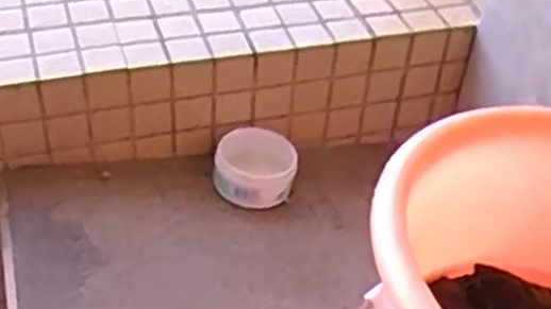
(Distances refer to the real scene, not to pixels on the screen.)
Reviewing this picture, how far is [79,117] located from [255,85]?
0.21 meters

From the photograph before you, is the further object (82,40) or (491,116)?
(82,40)

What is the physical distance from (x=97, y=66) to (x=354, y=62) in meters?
0.32

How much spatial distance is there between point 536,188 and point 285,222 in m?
0.35

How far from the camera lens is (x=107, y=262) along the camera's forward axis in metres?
0.88

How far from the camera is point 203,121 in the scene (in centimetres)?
100.3

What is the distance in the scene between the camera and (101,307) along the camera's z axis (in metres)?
0.84

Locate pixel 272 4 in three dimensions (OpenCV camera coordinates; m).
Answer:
(-0.004, -0.191, 1.049)

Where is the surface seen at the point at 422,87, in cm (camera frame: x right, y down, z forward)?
(19.3, -8.8, 108.0)

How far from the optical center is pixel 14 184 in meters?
0.98

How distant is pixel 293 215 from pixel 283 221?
0.02 meters

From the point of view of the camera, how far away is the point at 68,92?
3.022ft

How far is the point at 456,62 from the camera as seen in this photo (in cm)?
106.6

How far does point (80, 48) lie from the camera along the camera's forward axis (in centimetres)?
94.5

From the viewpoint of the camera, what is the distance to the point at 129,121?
974 millimetres

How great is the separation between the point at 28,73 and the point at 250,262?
32.3cm

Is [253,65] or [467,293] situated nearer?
[467,293]

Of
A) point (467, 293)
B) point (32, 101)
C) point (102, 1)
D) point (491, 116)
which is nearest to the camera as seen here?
point (491, 116)

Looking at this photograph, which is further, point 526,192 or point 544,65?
point 544,65

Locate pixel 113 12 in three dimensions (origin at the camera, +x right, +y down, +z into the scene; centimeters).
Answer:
(-19.9, -17.5, 100.3)

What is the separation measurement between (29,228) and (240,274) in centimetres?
23.5

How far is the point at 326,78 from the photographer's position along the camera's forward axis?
1020 mm

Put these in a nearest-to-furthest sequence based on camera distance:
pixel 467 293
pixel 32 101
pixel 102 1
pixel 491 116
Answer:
pixel 491 116, pixel 467 293, pixel 32 101, pixel 102 1
